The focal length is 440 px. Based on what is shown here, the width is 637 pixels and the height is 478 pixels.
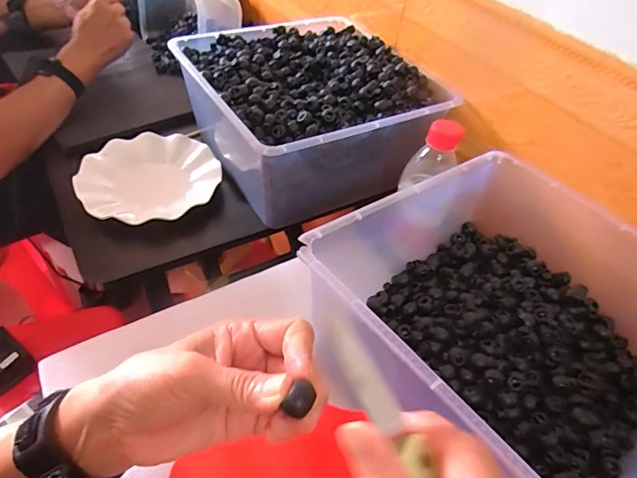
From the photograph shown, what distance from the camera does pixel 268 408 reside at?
0.676 feet

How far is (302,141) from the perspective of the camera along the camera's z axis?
474 mm

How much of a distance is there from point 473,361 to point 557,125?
0.278 metres

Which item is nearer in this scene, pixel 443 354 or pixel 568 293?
pixel 443 354

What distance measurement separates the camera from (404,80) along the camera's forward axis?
1.911 feet

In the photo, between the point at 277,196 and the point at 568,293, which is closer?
the point at 568,293

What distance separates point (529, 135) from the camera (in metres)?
0.516

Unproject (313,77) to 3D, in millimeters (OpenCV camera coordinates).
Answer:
(-8, -221, 610)

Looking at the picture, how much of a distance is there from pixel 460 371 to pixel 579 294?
161 mm

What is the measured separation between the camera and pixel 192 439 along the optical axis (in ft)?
0.789

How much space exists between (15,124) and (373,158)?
1.629 feet

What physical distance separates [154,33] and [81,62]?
216 millimetres

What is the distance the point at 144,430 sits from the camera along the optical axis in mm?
229

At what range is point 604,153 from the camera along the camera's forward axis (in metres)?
0.449

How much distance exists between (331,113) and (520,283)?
28.7 cm

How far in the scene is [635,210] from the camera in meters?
0.441

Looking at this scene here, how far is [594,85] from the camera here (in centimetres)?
44.0

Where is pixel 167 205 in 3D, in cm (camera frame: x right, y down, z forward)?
(-20.5, -4.5, 59.6)

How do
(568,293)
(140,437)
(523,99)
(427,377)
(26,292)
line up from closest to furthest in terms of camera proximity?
(140,437), (427,377), (568,293), (523,99), (26,292)

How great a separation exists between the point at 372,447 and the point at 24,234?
0.869 m

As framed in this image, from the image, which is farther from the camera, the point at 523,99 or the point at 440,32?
the point at 440,32

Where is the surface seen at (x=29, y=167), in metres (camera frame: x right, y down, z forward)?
(-0.477, -0.118, 0.725)

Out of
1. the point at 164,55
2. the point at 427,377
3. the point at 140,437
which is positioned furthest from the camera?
the point at 164,55
